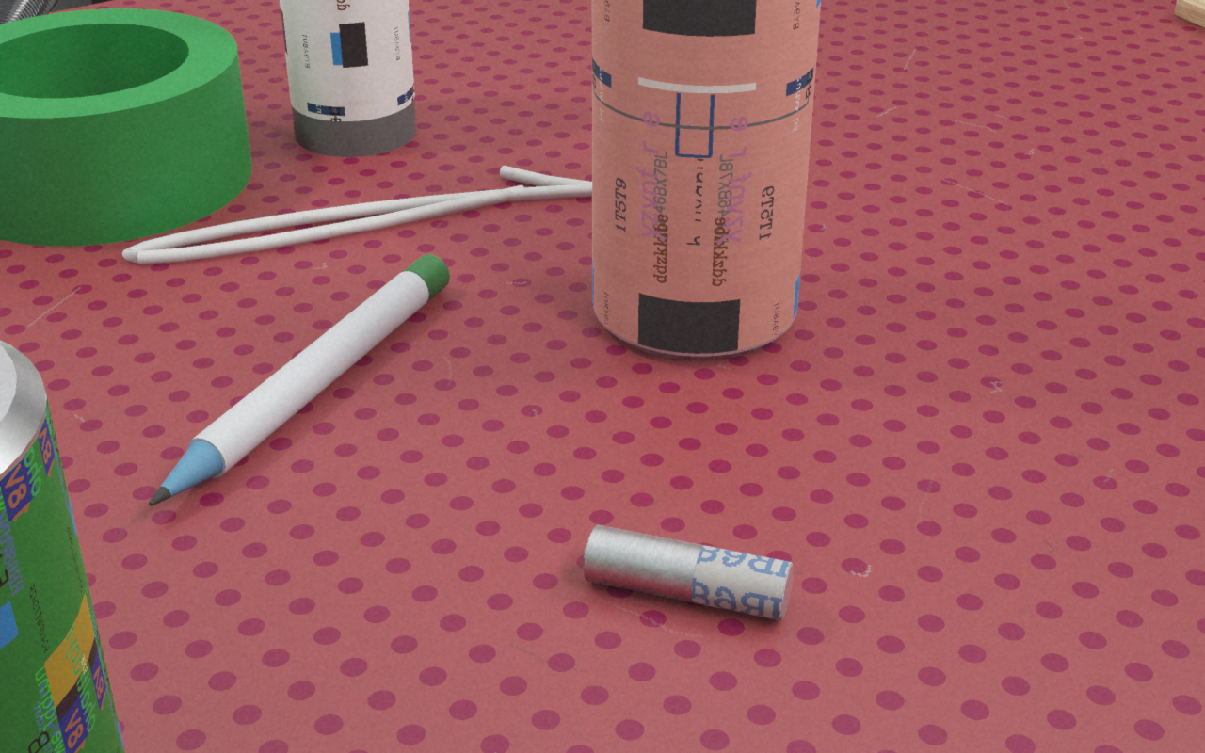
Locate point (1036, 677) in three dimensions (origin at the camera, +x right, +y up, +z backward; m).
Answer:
(0.101, -0.070, -0.368)

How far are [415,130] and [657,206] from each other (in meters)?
0.205

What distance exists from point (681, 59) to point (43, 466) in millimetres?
227

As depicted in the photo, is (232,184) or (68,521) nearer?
(68,521)

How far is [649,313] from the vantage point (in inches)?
18.87

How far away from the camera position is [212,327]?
1.658 ft

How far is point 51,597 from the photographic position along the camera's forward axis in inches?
10.79

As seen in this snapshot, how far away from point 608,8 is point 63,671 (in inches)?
9.57

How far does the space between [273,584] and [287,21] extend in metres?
0.278

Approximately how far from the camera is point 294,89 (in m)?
0.614

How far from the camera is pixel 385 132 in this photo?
0.617 metres

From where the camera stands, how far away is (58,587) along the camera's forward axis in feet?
0.908

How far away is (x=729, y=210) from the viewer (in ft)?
1.500

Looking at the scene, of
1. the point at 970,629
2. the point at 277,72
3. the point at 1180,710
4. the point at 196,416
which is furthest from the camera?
the point at 277,72

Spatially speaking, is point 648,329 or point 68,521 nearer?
point 68,521

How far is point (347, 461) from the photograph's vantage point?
44.2 centimetres

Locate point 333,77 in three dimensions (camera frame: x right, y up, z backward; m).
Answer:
(-0.102, 0.114, -0.600)
